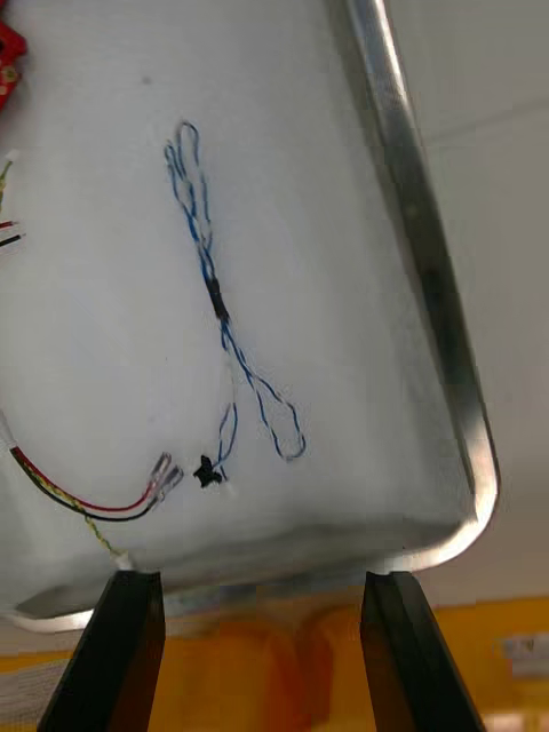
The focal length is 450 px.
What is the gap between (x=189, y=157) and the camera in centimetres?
18.4

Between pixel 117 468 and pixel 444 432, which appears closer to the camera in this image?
pixel 444 432

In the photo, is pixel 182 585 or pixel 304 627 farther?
pixel 304 627

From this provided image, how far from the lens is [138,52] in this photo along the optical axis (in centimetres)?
17.7

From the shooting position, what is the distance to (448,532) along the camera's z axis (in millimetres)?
184

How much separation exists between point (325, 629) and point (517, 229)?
0.21m

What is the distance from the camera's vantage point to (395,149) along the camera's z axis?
0.495ft

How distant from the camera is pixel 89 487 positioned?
22.6 centimetres

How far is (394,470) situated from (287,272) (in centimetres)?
10.1

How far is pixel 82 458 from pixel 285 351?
0.377 ft

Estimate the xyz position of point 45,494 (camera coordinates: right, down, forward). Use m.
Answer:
(-0.113, 0.066, 0.230)

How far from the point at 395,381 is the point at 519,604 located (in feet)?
0.42

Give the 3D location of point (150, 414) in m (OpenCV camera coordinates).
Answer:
(-0.054, 0.023, 0.213)

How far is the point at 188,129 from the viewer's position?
181mm

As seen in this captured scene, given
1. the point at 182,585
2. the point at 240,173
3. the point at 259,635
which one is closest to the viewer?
the point at 240,173

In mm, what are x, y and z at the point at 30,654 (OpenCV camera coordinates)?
(-143, 177, 272)

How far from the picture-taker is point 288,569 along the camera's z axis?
0.655 ft

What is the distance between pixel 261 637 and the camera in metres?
0.23

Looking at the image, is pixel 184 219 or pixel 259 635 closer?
pixel 184 219

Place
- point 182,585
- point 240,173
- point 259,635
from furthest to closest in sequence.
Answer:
point 259,635
point 182,585
point 240,173

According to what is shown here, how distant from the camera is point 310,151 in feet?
0.58

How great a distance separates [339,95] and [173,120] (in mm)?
66

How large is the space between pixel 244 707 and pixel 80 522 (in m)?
0.12
